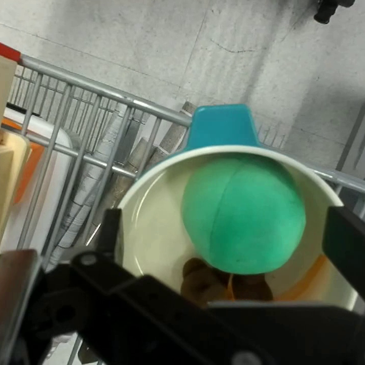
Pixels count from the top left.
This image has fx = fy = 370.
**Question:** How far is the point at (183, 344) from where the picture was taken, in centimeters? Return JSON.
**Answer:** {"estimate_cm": 7.6}

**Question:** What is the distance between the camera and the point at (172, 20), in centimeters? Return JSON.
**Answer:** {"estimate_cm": 89.4}

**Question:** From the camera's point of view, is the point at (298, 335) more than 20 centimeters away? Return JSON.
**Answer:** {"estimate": false}

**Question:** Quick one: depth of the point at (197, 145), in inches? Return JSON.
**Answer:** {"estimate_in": 6.9}

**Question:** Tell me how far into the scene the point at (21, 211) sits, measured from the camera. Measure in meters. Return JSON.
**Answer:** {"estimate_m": 0.668}

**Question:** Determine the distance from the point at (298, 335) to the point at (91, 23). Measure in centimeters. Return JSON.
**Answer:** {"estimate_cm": 94.3}

